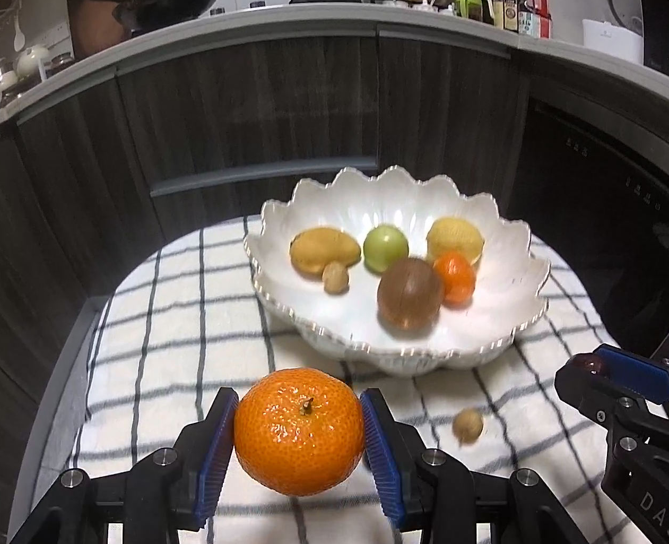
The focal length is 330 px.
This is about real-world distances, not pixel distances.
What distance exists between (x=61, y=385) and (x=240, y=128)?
91.1cm

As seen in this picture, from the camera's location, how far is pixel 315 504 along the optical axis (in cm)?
17.2

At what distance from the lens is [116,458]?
181mm

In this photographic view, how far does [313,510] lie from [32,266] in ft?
3.22

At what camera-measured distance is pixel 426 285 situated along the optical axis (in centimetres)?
26.2

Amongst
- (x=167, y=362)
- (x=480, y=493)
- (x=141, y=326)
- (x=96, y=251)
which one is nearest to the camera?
(x=480, y=493)

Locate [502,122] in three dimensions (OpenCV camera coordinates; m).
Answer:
(0.464, -0.417, 0.740)

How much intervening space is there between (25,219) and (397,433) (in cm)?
104.6

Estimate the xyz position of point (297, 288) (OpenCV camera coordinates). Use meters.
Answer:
(-0.035, 0.016, 0.316)

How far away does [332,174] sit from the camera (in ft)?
2.61

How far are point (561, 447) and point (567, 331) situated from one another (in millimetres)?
138

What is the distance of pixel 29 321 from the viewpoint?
0.60 meters

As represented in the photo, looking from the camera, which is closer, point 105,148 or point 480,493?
point 480,493

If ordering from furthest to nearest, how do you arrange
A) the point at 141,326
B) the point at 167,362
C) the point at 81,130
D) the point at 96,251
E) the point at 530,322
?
the point at 96,251 > the point at 81,130 > the point at 141,326 > the point at 167,362 > the point at 530,322

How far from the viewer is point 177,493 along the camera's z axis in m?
0.05

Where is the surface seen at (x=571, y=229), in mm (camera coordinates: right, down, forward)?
(558, -119, 617)

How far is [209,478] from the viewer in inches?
2.46

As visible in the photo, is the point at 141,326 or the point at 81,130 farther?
the point at 81,130

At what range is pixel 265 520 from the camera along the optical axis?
161 mm

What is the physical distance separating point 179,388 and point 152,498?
0.22m

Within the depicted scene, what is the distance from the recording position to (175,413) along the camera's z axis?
0.22 m

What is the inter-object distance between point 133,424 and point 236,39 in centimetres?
72.8

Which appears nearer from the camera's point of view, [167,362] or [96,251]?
[167,362]
